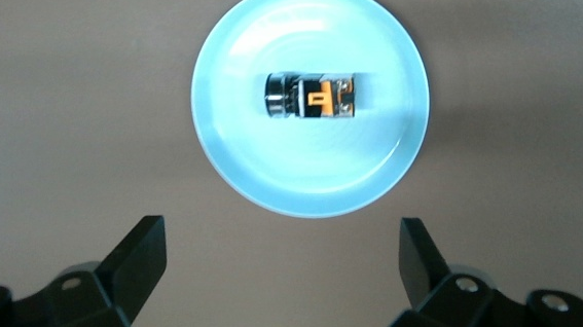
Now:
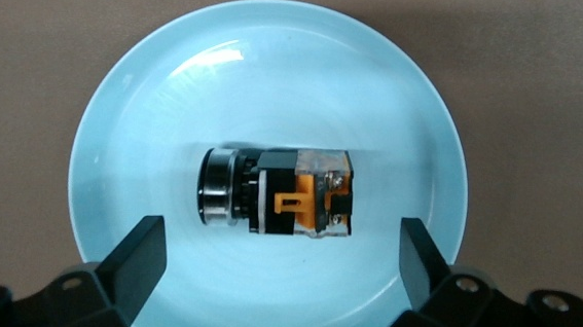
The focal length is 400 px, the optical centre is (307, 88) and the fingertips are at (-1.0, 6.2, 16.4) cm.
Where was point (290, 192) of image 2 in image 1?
[317, 92]
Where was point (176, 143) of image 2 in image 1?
[251, 73]
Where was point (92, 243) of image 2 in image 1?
[206, 131]
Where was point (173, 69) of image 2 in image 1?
[247, 28]
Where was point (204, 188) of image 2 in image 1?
[268, 96]
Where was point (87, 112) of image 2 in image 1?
[199, 58]
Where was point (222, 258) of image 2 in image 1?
[280, 135]
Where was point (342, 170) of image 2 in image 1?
[347, 79]
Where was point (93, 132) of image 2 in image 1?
[203, 69]
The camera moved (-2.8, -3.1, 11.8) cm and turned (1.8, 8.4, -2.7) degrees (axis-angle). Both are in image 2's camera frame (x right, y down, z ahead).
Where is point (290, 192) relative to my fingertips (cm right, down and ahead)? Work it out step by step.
In image 1: (317, 92)
Lens distortion: small
With the camera's turn undone = (317, 92) rotated by (-1.8, -8.4, 2.7) degrees = (258, 104)
Disparity in y = 104 - 192 = -88 px
Pixels from centre = 104 - 88 = 16 px
Depth = (focal length × move down - pixels from centre × move ahead) / disparity = (400 × (-3.1) - 16 × 11.8) / (-88) = (-1240 - 188.8) / (-88) = -1428.8 / (-88) = 16.2 cm
Right of the camera = (x - centre x) × depth / focal length = (290 - 307) × 16.2 / 400 = -0.7 cm
Down from the camera = (y - centre y) × depth / focal length = (192 - 88) × 16.2 / 400 = 4.2 cm
Offset = (right, down, depth) - fingertips = (-0.7, 4.2, 16.2) - (-1.0, 6.2, 16.4) = (0.3, -2.0, -0.2) cm
Is that point where the fingertips would close? no
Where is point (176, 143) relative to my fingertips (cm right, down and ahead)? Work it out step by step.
In image 1: (251, 73)
Lens distortion: small
With the camera's turn undone = (251, 73) rotated by (-1.8, -8.4, 2.7) degrees = (190, 81)
Disparity in y = 81 - 143 = -62 px
Pixels from centre = 81 - 88 = -7 px
Depth = (focal length × move down - pixels from centre × move ahead) / disparity = (400 × (-3.1) - (-7) × 11.8) / (-62) = (-1240 - (-82.6)) / (-62) = -1157.4 / (-62) = 18.7 cm
Right of the camera = (x - centre x) × depth / focal length = (176 - 307) × 18.7 / 400 = -6.1 cm
Down from the camera = (y - centre y) × depth / focal length = (143 - 88) × 18.7 / 400 = 2.6 cm
Offset = (right, down, depth) - fingertips = (-6.1, 2.6, 18.7) - (-1.0, 6.2, 16.4) = (-5.1, -3.6, 2.3) cm
Is that point where the fingertips would close? no
